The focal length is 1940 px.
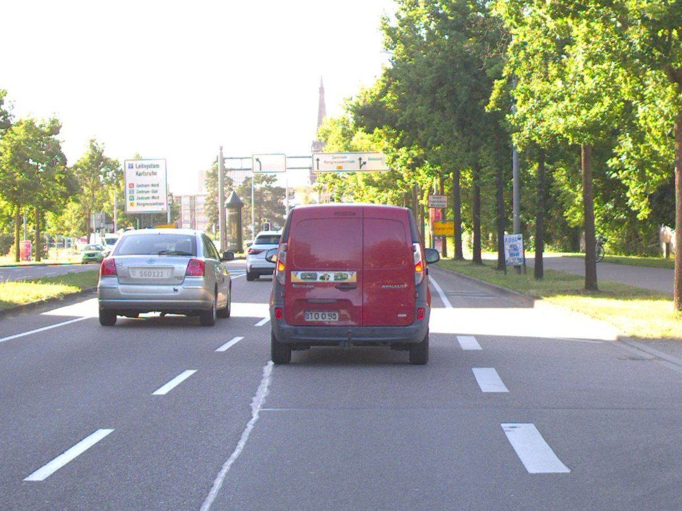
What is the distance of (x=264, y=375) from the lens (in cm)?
1976

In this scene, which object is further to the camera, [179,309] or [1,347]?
[179,309]

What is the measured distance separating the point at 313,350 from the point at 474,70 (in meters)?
37.5

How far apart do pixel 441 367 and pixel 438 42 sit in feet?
156

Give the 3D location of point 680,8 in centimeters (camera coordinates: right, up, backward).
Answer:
(450, 327, -2566)

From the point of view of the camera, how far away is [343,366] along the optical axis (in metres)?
21.1

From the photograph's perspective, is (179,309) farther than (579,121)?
No

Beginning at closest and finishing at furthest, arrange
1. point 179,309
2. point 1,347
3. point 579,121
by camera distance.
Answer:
point 1,347, point 179,309, point 579,121

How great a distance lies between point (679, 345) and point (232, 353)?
18.7 ft

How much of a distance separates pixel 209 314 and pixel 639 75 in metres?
8.11

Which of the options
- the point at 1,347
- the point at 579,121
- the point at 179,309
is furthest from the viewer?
the point at 579,121

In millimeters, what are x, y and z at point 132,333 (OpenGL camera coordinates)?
(-2849, -1059, -26611)

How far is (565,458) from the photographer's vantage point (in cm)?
1292

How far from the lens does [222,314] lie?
2845 centimetres

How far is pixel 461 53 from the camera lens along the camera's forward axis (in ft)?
188

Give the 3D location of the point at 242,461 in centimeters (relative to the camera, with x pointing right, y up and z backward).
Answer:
(-64, -133, -1264)

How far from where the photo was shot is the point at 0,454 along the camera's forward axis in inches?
509

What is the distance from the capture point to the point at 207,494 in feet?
36.5

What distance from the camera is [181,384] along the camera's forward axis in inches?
738

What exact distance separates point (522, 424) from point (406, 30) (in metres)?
64.8

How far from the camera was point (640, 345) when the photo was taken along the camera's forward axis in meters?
24.8

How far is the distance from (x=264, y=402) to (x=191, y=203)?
184ft
